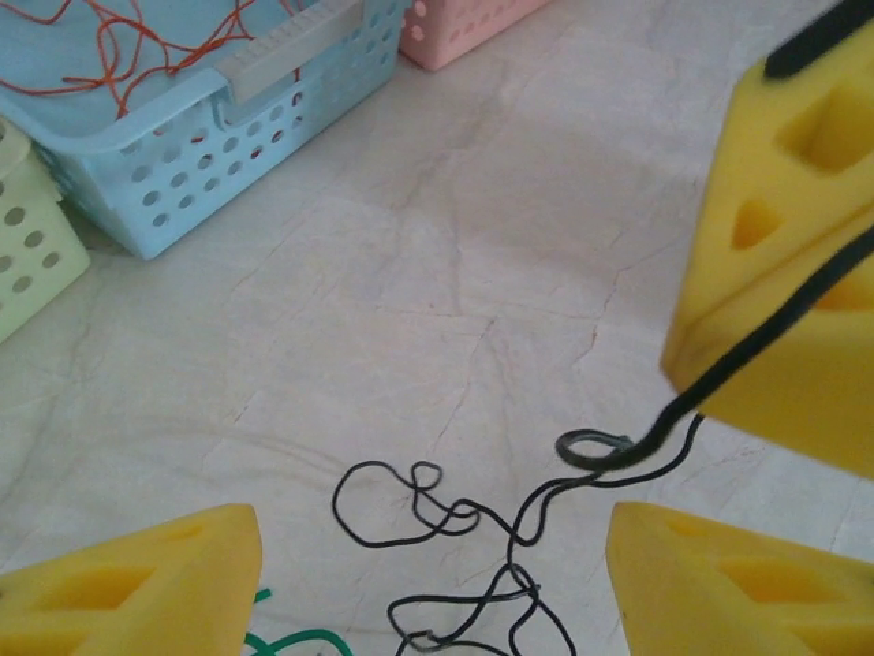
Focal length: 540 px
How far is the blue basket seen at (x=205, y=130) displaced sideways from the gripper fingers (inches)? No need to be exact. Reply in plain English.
4 inches left or so.
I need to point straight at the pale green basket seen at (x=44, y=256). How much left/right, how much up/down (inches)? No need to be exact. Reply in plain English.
6 inches left and 0 inches up, roughly.
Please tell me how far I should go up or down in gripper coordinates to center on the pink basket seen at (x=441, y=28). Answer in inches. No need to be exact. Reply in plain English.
Go 4 inches up.
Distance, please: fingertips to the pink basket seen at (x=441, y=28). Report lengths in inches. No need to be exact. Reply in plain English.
I'd put it at 12 inches.
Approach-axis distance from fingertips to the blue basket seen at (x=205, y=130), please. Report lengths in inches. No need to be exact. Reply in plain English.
About 7 inches.
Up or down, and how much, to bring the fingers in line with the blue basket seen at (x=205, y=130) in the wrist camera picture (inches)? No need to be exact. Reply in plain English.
Around 2 inches up, I think.
